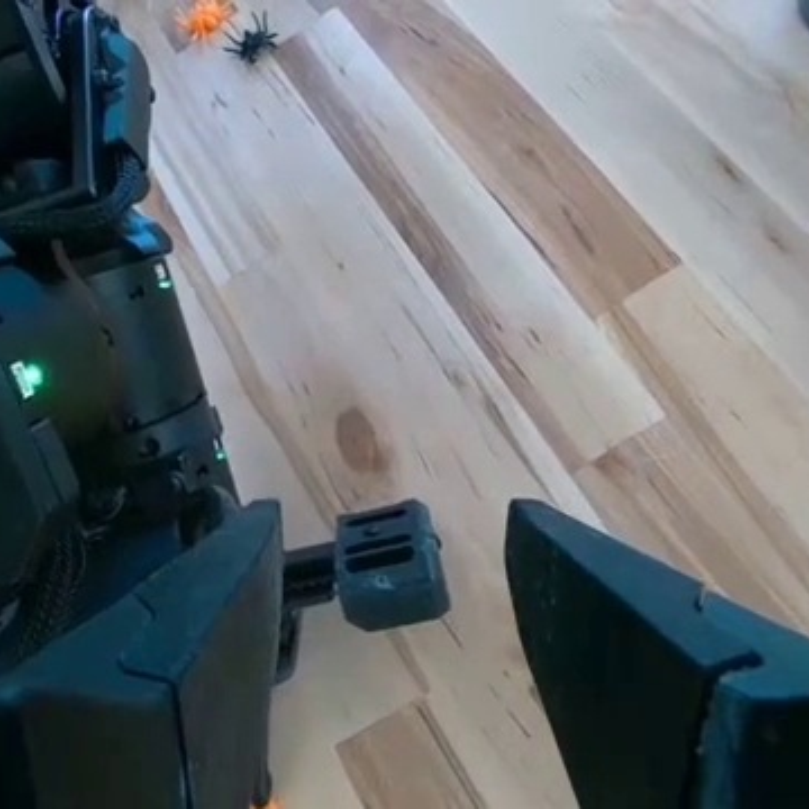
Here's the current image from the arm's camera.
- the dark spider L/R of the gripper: Left.
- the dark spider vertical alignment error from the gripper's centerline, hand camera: Up by 11 cm.
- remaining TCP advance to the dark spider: 35 cm.
